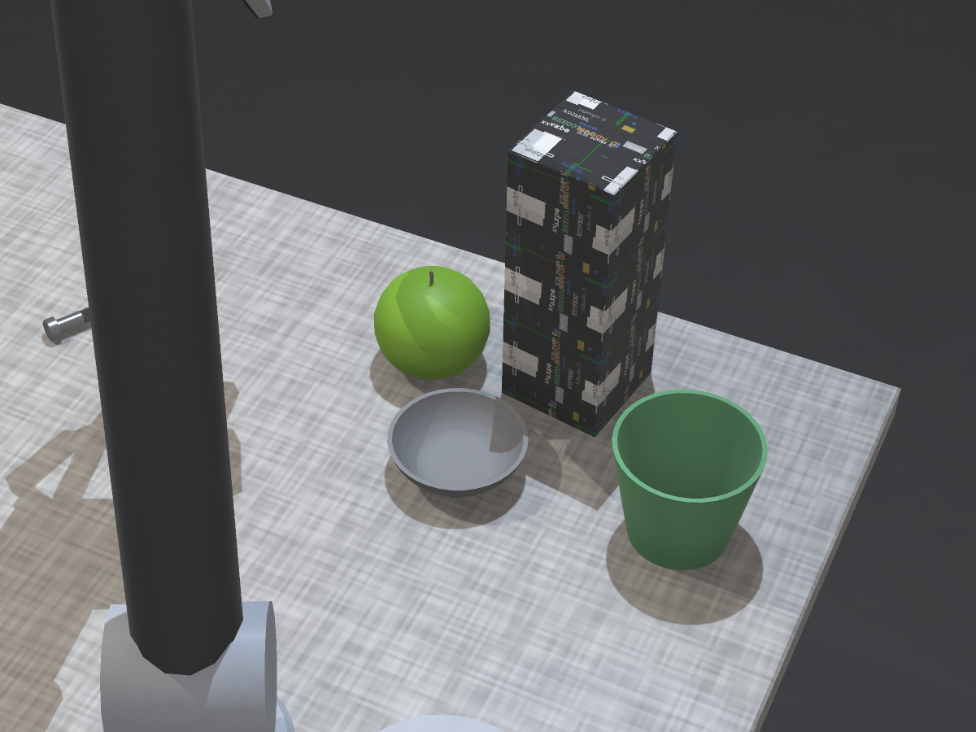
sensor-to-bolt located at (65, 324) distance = 121cm
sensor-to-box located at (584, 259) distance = 106cm
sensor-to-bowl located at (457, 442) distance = 114cm
